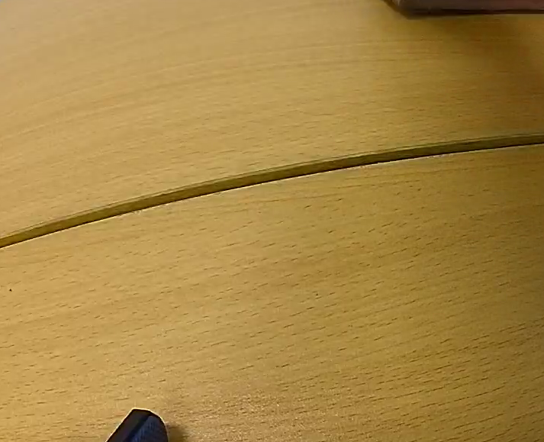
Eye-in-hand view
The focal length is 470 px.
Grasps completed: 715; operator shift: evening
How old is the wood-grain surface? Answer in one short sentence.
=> I can't tell its age from the photo.
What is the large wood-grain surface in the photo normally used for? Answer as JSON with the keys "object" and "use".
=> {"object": "table", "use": "putting things on, such as for working or eating"}
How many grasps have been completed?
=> 715 grasps
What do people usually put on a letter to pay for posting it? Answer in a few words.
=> A postage stamp
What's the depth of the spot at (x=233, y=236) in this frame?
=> The depth is 6.2 inches.
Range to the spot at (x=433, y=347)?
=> The spot at (x=433, y=347) sits about 4.7 inches away.
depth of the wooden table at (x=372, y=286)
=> About 5.3 inches.
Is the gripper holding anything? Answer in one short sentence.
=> No, nothing can be seen in the gripper's grasp.
